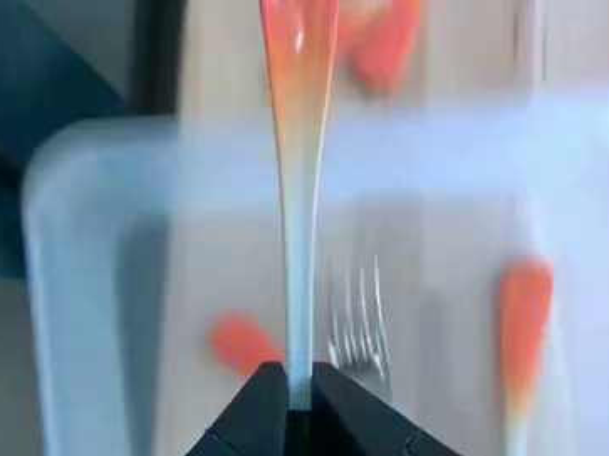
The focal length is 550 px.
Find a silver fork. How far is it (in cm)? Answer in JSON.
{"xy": [356, 319], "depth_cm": 20.9}
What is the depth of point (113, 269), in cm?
20.7
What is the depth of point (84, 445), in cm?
20.2
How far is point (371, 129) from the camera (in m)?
0.215
